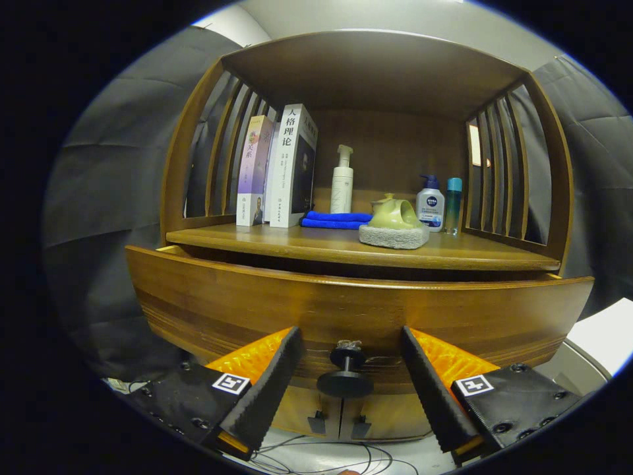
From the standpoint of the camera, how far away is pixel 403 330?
127 mm

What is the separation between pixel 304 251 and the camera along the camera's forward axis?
0.204 meters

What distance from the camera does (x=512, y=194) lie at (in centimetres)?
25.3

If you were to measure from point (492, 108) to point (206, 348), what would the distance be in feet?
2.169

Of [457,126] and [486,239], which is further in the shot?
[457,126]

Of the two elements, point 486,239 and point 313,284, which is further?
point 486,239

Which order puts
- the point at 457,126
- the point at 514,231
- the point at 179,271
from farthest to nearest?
1. the point at 457,126
2. the point at 514,231
3. the point at 179,271

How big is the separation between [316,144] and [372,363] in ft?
1.835

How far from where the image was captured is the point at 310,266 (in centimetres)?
20.8

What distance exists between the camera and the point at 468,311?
0.118 meters

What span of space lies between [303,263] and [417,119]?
54.4 centimetres

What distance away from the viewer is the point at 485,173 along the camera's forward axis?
0.344 m

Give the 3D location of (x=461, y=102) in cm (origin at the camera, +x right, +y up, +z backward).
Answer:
(30.9, 37.5, -31.9)

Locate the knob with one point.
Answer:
[346,369]

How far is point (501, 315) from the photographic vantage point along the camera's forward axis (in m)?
0.112

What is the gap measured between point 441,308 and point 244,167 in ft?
1.248

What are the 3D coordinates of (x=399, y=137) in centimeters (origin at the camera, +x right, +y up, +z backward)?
(20.1, 30.5, -47.9)

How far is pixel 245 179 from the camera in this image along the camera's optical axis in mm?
363
